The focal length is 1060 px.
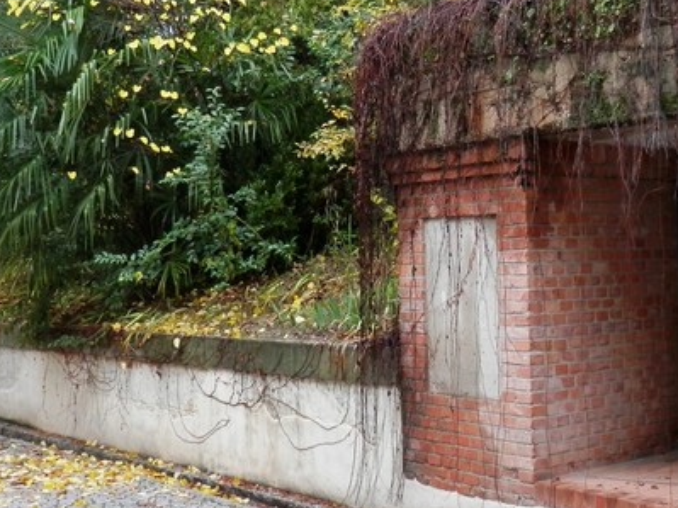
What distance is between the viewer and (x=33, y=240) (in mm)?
10821

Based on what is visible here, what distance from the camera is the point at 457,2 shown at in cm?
643

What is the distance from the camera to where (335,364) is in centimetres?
782

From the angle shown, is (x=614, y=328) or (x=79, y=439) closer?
(x=614, y=328)

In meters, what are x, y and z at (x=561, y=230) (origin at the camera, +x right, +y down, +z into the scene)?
(1.33, -0.14, 6.29)

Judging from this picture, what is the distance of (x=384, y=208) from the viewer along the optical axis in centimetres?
737

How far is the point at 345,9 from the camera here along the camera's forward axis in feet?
35.2

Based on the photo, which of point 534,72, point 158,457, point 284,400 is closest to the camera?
point 534,72

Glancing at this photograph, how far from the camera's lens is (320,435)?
8039 millimetres

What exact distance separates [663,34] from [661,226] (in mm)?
1966

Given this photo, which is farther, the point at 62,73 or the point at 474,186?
the point at 62,73

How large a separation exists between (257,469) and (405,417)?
2051mm

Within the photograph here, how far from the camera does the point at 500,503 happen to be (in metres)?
6.41

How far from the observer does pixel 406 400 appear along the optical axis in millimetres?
7097

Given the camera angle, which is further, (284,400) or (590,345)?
(284,400)

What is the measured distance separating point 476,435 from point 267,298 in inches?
141

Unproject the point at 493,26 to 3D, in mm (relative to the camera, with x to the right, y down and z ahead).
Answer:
(908, -1340, 6165)

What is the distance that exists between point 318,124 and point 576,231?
16.2ft

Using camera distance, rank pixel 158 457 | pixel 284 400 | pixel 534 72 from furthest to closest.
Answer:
pixel 158 457
pixel 284 400
pixel 534 72

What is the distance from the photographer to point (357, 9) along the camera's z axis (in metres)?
10.7

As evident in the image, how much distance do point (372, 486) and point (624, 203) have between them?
2.63 metres

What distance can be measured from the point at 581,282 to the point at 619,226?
1.65 ft

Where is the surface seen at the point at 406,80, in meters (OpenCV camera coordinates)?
(0.44, -1.11, 6.78)
